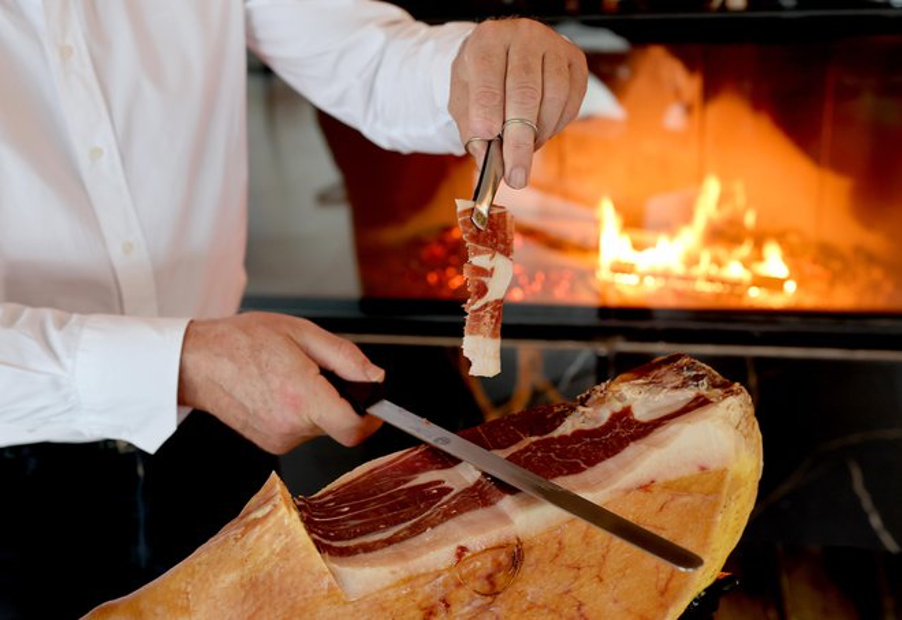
How far into the scene is the shirt cuff near (130,377), counting from the camera in m? Answer: It's roughly 1.24 metres from the lens.
Which has more distance from the camera: the metal tongs near (488,183) or the spot at (201,193)? Answer: The farther one is the spot at (201,193).
The carving knife near (511,471) is how far from the camera in m? Answer: Close to 1.15 metres.
Depth to the thin slice of cured ham near (485,286), please. In m, please. Answer: About 1.21 metres from the camera.
Is the spot at (44,288) at less than 0.9 metres from the camera? True or false? Answer: False.
How far is the spot at (125,335) from where the picture was taken in m? Answer: Roughly 1.24 metres from the viewpoint.
For this image, determine the depth of the spot at (498,112). In m, please. Answer: 1.23 metres or so.
